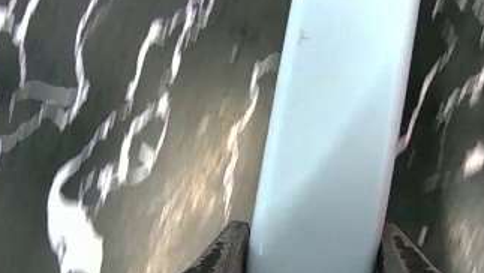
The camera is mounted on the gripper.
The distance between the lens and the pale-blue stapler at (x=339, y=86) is 122 mm.
